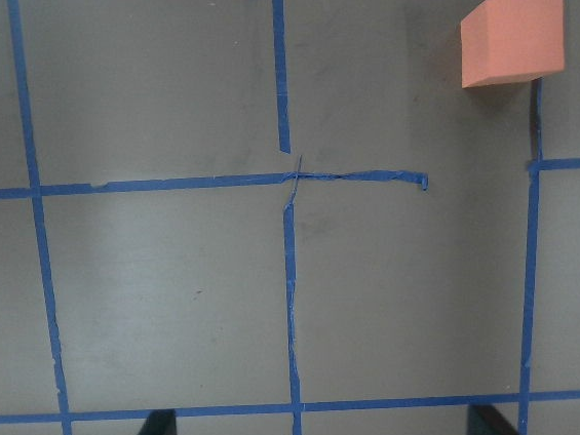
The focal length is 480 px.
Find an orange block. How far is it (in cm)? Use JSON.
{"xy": [512, 37], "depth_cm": 37.9}
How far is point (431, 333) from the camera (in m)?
0.48
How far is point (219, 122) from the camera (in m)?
0.45
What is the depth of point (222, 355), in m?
0.49
